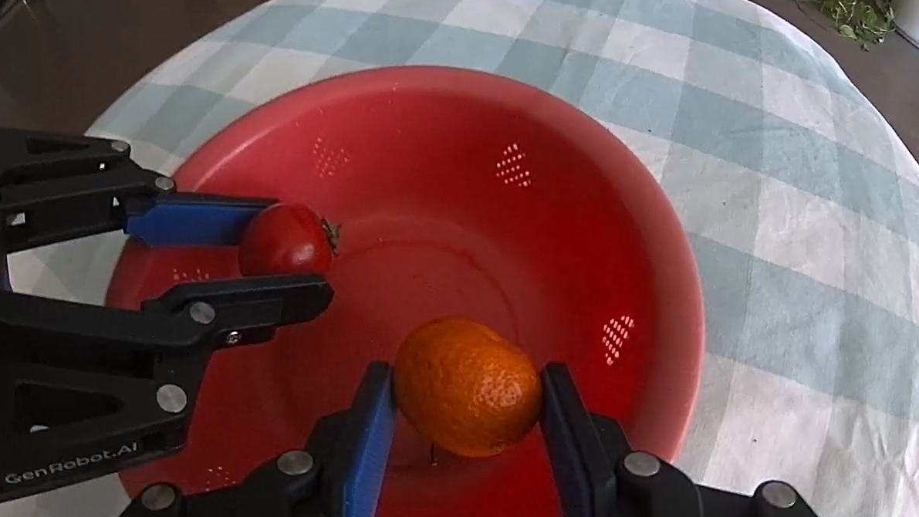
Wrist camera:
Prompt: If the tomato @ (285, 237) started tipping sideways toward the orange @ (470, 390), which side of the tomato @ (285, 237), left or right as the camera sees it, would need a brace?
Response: Right.

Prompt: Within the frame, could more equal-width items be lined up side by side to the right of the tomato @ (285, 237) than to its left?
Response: Yes.

